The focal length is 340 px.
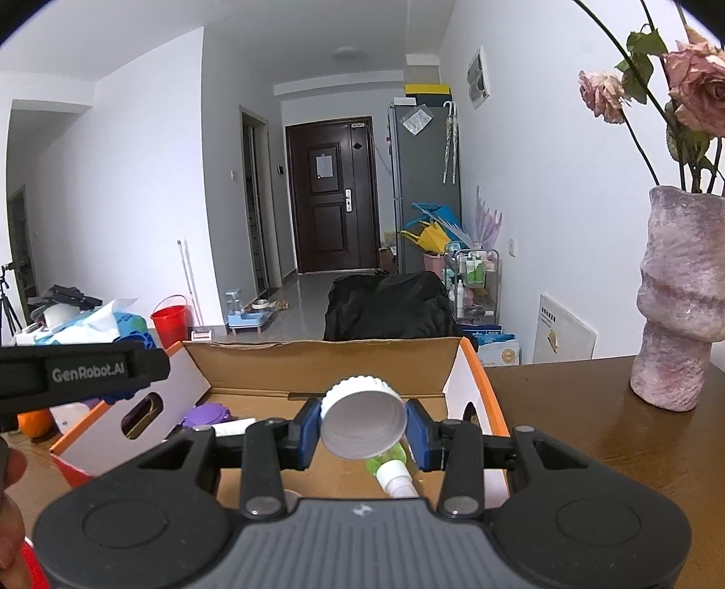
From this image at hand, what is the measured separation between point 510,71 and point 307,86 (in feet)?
11.035

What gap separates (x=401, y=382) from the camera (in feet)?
1.149

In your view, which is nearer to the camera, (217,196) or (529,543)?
(529,543)

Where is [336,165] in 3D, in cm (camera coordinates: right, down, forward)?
(-35.7, -213.5, 407.8)

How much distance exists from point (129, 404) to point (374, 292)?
46.23 inches

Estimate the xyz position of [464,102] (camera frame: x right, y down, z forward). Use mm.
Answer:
(733, -1648, 1990)

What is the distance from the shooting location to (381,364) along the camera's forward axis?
0.346 meters

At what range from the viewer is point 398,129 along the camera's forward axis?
240.1cm

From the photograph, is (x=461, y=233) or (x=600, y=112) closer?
(x=600, y=112)

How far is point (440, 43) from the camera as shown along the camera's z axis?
2.282 metres

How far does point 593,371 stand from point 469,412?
23.8 cm

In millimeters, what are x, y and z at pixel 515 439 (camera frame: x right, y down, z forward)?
(42, 31, 84)

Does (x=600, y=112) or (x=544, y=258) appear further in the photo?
(x=544, y=258)

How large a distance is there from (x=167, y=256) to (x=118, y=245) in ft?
1.953

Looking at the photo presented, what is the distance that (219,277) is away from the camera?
2533 mm

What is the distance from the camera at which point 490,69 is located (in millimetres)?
1332

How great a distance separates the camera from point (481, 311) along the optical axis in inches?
71.36

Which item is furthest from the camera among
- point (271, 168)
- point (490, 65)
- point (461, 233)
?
point (271, 168)

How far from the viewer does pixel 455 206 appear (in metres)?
2.607

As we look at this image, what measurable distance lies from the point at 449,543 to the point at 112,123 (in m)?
3.512

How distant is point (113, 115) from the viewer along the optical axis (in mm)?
1932

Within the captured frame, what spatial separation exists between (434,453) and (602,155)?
996mm

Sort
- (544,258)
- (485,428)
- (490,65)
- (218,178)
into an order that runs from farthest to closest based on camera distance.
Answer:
(218,178) → (490,65) → (544,258) → (485,428)
